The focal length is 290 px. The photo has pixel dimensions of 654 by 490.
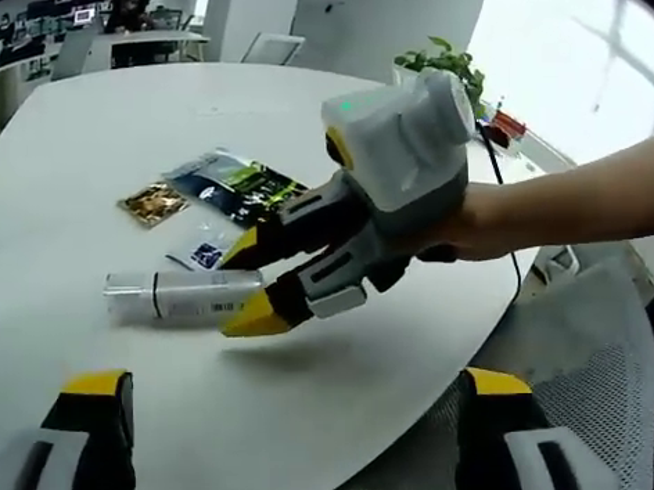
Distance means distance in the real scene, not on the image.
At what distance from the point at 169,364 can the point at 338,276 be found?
0.440 feet

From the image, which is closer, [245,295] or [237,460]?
[237,460]

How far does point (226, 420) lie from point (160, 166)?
320mm

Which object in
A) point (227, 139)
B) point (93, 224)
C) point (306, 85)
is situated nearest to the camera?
point (93, 224)

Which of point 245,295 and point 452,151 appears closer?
point 452,151

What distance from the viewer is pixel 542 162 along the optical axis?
1.838 metres

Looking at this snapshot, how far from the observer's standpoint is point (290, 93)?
29.01 inches

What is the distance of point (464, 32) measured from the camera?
186.0 centimetres

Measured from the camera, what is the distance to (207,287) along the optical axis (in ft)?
0.644

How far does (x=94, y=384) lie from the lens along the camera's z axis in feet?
0.219

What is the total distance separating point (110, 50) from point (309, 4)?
252.3cm

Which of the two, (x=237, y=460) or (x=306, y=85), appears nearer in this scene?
(x=237, y=460)

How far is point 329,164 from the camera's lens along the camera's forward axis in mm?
458

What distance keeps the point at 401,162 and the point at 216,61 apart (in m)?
2.991

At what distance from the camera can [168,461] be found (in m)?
0.124

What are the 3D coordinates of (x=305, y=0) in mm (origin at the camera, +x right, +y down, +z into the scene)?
(-171, -3093, 2744)

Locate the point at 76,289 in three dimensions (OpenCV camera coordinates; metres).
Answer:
(-0.209, 0.039, 0.178)

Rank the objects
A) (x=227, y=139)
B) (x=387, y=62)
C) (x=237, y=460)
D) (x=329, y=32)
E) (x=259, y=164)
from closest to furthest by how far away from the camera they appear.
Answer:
(x=237, y=460), (x=259, y=164), (x=227, y=139), (x=387, y=62), (x=329, y=32)

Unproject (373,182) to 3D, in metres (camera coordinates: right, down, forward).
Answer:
(0.023, -0.031, 0.142)

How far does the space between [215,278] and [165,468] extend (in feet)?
0.467

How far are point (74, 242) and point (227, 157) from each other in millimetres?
241

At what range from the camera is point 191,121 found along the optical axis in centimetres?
45.4

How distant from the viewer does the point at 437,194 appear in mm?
149
